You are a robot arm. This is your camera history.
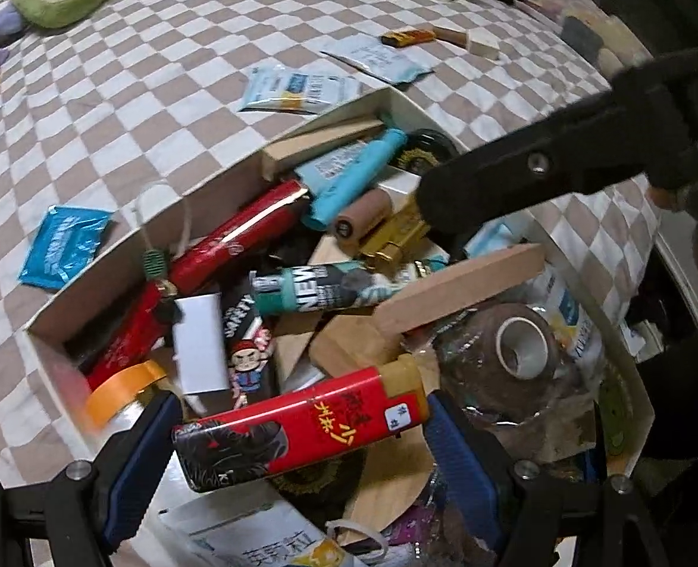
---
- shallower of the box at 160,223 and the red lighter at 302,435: the red lighter
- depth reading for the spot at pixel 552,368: 15.2 cm
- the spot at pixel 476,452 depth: 8.0 cm
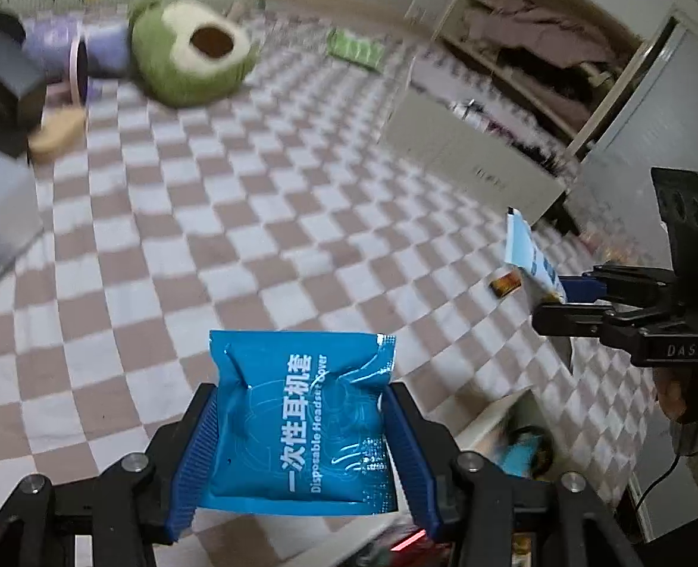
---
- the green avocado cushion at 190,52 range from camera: 36.4 cm
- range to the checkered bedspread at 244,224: 33.0 cm
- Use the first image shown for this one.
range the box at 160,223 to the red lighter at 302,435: 12.7 cm
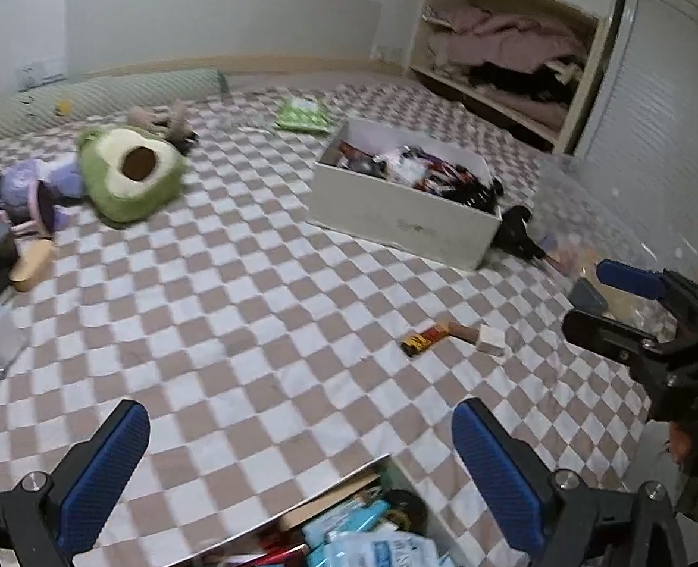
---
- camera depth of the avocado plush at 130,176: 47.8 cm
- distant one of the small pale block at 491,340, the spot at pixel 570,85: the spot at pixel 570,85
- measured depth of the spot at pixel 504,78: 127.3 cm
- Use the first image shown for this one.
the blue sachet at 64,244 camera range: 19.1 cm
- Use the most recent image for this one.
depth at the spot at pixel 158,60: 90.6 cm
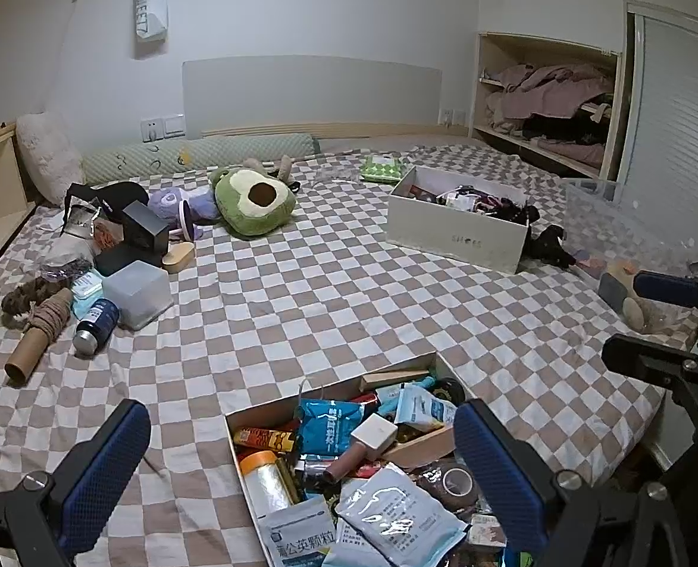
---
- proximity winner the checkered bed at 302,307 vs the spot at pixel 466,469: the spot at pixel 466,469
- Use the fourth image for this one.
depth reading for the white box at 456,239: 76.1 cm
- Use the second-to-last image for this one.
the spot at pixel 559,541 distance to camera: 5.0 cm
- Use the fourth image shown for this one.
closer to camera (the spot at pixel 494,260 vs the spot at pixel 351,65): the spot at pixel 494,260
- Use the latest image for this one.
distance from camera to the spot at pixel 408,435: 34.4 cm
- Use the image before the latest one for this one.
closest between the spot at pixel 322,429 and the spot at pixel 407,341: the spot at pixel 322,429
